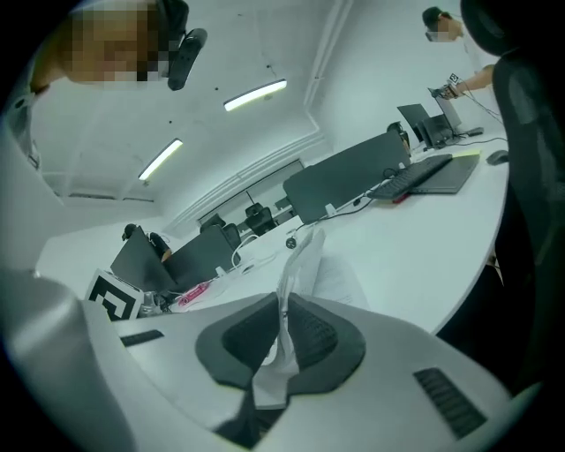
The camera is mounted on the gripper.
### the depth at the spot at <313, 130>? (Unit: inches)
114.8 inches

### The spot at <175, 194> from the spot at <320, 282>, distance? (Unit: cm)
419.5 centimeters

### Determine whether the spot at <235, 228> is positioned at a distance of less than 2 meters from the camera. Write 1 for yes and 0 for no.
1

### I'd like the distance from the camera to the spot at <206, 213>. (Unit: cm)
354.7 centimeters

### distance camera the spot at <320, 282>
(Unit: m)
0.256 meters

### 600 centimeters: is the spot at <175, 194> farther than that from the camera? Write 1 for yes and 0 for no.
0

